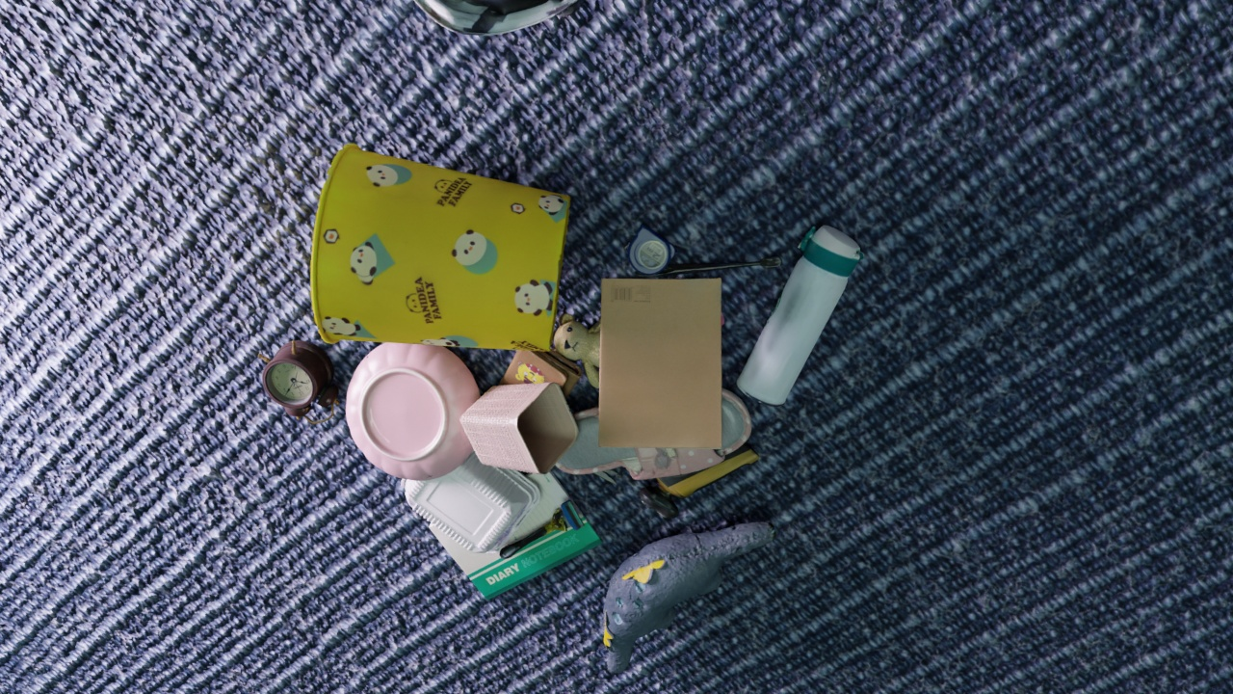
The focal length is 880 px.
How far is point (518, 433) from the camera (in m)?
1.069
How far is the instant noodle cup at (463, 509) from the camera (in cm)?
121.8
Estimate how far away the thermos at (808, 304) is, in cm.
107.5
